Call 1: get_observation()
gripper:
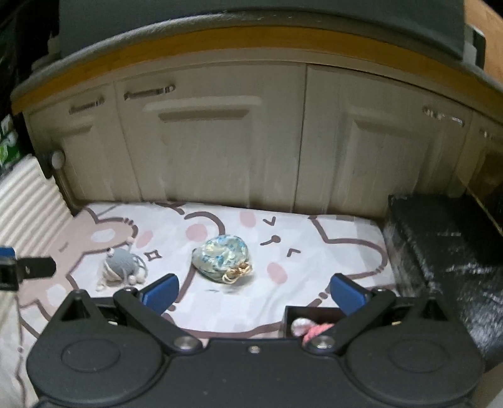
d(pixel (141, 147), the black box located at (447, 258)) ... 23.1 inches.
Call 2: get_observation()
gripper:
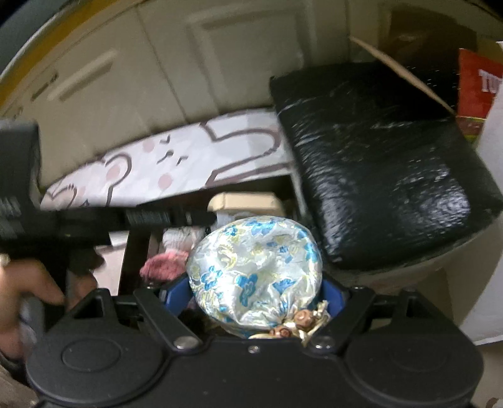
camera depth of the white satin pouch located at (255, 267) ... 4.6 inches.
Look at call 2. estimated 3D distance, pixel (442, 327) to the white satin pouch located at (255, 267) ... 3.6 inches.
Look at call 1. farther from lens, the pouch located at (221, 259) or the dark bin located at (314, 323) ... The pouch.
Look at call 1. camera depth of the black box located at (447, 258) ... 10.7 inches.
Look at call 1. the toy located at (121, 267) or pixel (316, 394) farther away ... The toy located at (121, 267).
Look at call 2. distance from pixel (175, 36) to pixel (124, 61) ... 4.3 inches.
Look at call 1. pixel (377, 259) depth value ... 15.2 inches.
